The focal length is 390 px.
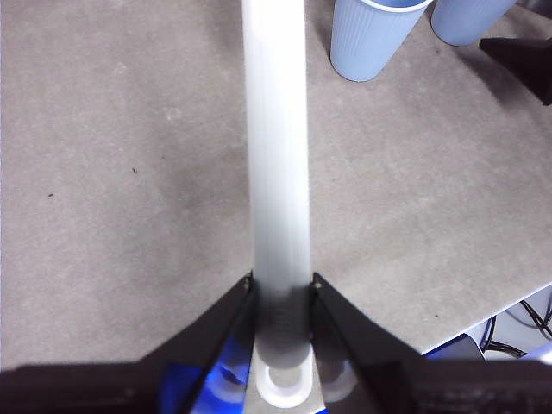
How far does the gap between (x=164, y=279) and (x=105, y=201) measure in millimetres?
88

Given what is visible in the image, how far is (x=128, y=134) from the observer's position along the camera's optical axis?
0.367 metres

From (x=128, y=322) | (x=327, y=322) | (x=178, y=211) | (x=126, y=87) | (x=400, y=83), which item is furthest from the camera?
(x=400, y=83)

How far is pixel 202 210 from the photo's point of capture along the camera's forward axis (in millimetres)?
349

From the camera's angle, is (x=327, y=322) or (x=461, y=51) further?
(x=461, y=51)

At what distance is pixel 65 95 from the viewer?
1.232 feet

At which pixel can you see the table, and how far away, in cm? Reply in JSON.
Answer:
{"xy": [113, 172], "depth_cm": 35.5}

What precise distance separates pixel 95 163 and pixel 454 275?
1.107 feet

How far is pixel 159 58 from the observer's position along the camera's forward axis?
1.299 feet

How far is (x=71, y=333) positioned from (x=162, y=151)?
17.0 cm

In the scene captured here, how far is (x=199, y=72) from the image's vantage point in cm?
39.4

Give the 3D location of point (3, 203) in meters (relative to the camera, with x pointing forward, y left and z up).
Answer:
(0.339, 0.241, 0.004)

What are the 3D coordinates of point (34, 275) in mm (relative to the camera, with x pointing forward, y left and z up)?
(322, 203, -56)

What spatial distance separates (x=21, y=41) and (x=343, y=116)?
1.082 feet

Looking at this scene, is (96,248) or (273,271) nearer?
(273,271)

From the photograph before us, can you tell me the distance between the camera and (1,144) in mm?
355

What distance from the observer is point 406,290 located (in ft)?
1.120

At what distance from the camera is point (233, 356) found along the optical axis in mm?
98
